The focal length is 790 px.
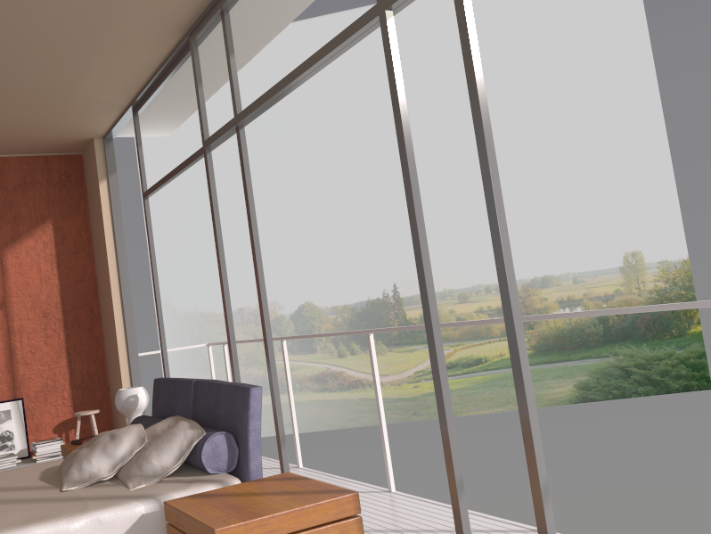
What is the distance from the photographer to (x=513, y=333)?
2.70 metres

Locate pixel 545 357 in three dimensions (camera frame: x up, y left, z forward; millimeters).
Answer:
(-2601, -5446, 23067)

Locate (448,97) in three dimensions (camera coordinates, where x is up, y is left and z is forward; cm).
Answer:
(508, -279, 2373)

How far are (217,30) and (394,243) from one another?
62.0 ft

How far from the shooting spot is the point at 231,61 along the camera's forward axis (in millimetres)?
4623

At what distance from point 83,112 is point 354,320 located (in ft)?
58.8

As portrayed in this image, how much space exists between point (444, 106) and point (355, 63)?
3057 millimetres

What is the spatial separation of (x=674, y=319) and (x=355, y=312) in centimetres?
900

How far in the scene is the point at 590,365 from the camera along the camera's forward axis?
900 inches

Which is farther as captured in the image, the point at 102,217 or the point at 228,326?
the point at 102,217

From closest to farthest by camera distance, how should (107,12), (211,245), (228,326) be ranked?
(107,12)
(228,326)
(211,245)

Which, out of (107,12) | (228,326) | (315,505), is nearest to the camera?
(315,505)

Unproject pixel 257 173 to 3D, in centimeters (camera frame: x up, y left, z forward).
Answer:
(295, 307, 2470)

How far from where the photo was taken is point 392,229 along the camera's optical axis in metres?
23.9

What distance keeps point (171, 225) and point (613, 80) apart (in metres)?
14.1

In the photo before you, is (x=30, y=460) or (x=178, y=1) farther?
(x=30, y=460)

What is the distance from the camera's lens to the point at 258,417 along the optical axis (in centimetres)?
362

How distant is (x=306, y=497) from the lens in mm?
2948

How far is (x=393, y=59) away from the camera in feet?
10.1

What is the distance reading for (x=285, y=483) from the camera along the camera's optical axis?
3.23m

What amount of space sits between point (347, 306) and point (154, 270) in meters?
17.7

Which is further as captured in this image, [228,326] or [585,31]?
[585,31]

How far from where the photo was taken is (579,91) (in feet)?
75.7
